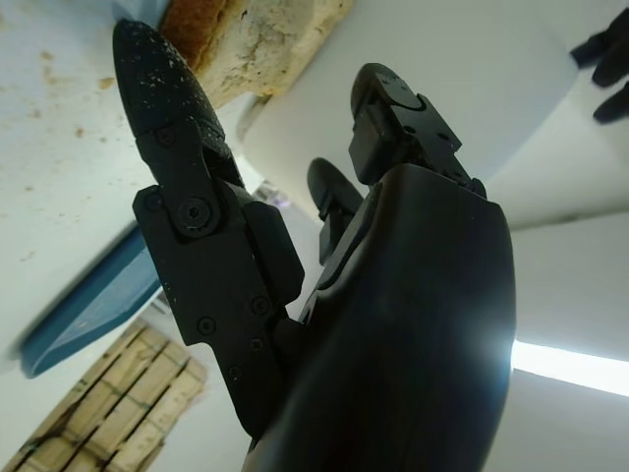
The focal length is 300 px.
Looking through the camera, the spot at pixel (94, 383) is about 268.8 centimeters away.
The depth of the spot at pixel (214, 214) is 7.1 centimeters.
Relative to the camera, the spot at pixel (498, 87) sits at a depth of 19.4 centimeters.
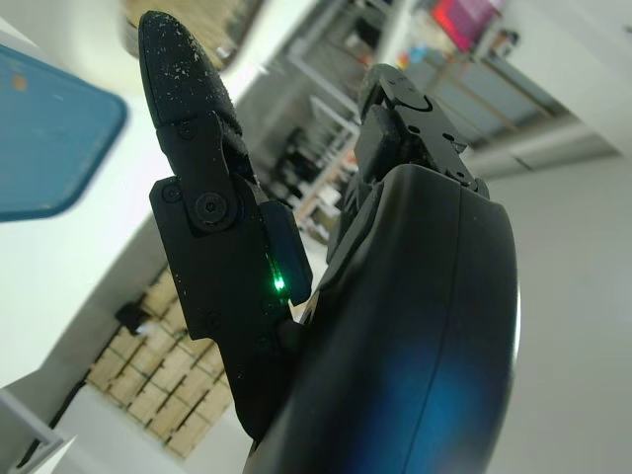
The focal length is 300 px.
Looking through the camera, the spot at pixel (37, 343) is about 53.9 centimeters away.
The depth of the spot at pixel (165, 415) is 305.2 centimeters.
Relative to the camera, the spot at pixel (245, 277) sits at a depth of 7.4 centimeters.
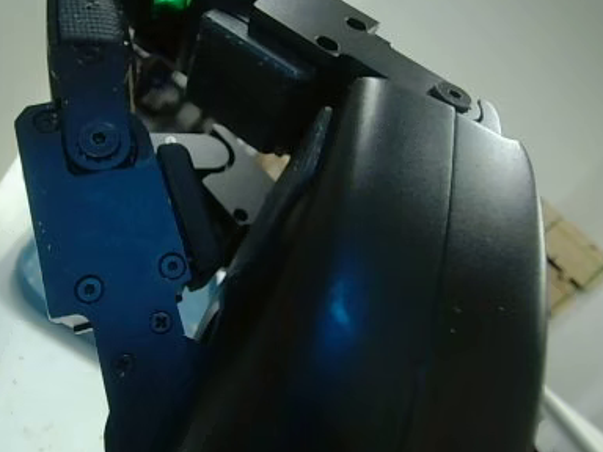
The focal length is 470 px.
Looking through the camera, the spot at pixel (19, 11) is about 17.8 centimeters away.
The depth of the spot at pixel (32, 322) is 23.6 centimeters.
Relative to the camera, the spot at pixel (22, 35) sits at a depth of 18.7 centimeters.
